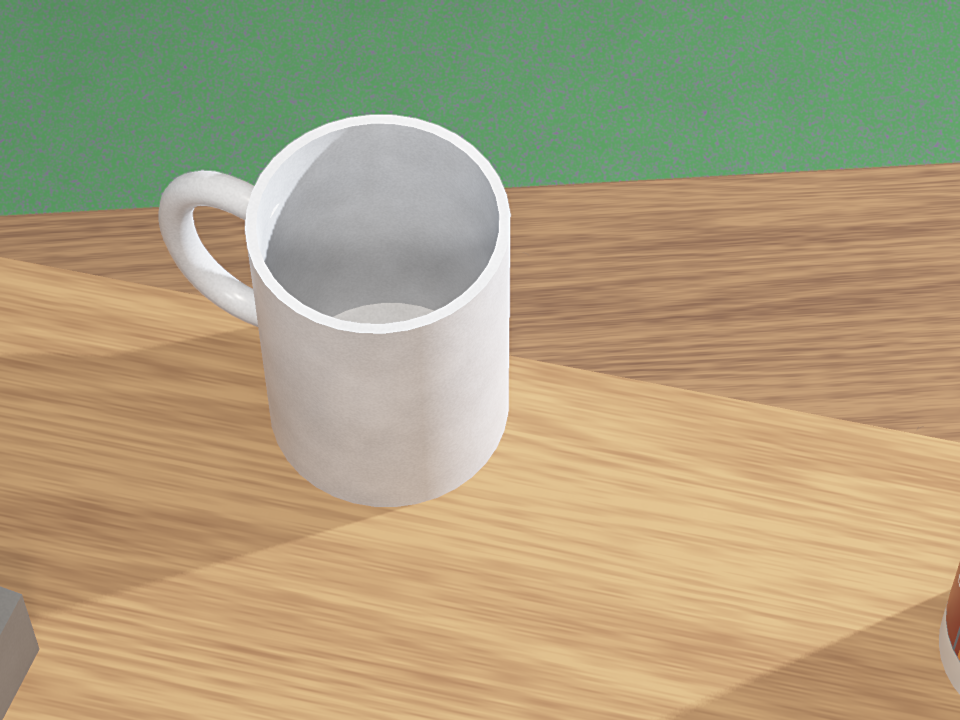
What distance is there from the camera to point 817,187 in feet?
2.86

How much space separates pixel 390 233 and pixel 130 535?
118 mm

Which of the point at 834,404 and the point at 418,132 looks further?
the point at 834,404

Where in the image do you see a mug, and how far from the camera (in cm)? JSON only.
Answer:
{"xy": [368, 260], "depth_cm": 82.4}

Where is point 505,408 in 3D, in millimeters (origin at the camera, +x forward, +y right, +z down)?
(818, 8, 14)

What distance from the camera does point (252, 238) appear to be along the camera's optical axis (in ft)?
2.45

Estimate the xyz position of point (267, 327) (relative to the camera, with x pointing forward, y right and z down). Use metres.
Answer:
(0.761, -0.059, -0.009)

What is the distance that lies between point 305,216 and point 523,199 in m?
0.10

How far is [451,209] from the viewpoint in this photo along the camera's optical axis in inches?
31.17

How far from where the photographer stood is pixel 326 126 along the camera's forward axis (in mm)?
767

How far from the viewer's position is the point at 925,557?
803 millimetres

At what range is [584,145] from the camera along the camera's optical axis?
183.7 centimetres

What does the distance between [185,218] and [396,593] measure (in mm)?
125

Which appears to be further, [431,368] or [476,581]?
[476,581]

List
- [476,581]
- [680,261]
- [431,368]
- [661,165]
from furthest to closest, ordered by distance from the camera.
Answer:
[661,165] > [680,261] > [476,581] > [431,368]

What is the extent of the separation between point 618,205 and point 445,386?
0.13m

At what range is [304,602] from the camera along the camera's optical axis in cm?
79.6

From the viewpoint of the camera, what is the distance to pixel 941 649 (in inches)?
30.87
